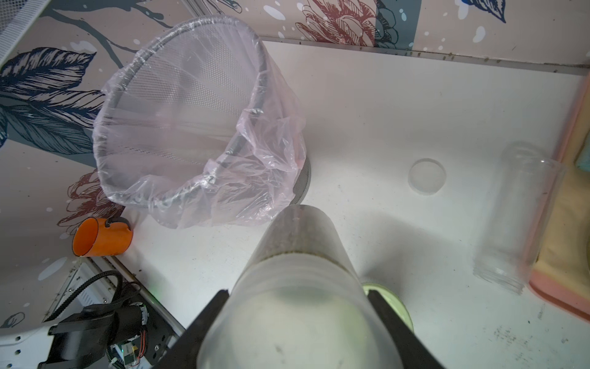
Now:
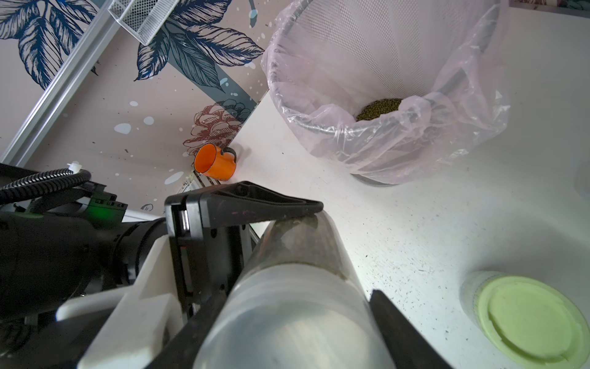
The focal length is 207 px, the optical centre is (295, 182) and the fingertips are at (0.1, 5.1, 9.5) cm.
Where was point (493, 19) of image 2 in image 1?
[261, 85]
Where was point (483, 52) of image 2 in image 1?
[258, 113]
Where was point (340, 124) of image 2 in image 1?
[152, 197]
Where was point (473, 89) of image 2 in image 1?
[254, 146]
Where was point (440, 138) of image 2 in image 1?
[270, 181]
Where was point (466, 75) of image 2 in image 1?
[244, 136]
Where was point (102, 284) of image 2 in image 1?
out of view
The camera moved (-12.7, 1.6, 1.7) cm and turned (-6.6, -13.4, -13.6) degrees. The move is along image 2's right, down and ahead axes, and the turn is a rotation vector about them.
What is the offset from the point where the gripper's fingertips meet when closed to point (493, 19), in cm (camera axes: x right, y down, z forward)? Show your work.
Match in image 1: (261, 85)
Lens distortion: small
Corrected for the turn = (261, 85) rotated by (6.6, 13.4, 13.6) degrees = (337, 54)
Parallax in x = 337 - 493 = -156 px
Pixels from centre = 337 - 295 = 42 px
Depth = (focal length * move right - pixels from centre * move ahead) / parallax = (207 * (-12.7) - 42 * 1.7) / (-156) = (-2628.9 - 71.4) / (-156) = -2700.3 / (-156) = 17.3 cm
Right of the camera: about 16.5 cm
Down from the camera: about -12.7 cm
From the fingertips = (right, down, depth) - fingertips = (16.5, -12.7, 17.3) - (0.1, 5.1, 9.5) = (16.4, -17.8, 7.8) cm
Would the fingertips close on that exact spot? no
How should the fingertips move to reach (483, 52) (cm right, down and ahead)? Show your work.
Match in image 1: (258, 113)
Lens distortion: small
Corrected for the turn = (258, 113) rotated by (6.6, 13.4, 13.6) degrees = (327, 85)
Parallax in x = 327 - 483 = -156 px
Pixels from centre = 327 - 295 = 32 px
Depth = (focal length * move right - pixels from centre * move ahead) / parallax = (207 * (-12.7) - 32 * 1.7) / (-156) = (-2628.9 - 54.4) / (-156) = -2683.3 / (-156) = 17.2 cm
Right of the camera: about 15.6 cm
Down from the camera: about -10.1 cm
From the fingertips = (right, down, depth) - fingertips = (15.6, -10.1, 17.2) - (0.1, 5.1, 9.5) = (15.5, -15.2, 7.7) cm
Would the fingertips close on that exact spot? no
